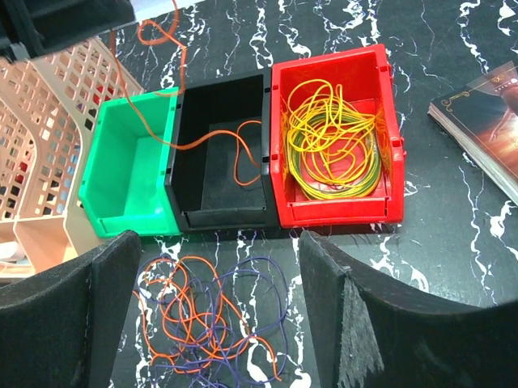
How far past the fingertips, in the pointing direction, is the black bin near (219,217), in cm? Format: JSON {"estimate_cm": 15.3}
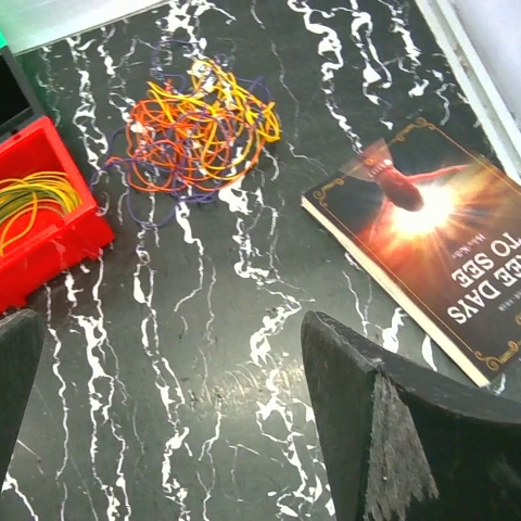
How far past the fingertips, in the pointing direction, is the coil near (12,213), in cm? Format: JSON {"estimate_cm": 28.7}
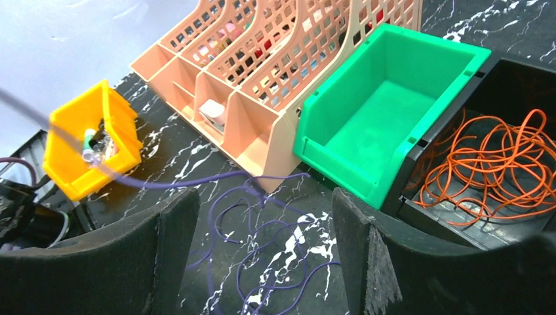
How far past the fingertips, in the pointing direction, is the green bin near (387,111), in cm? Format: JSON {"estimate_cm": 19.4}
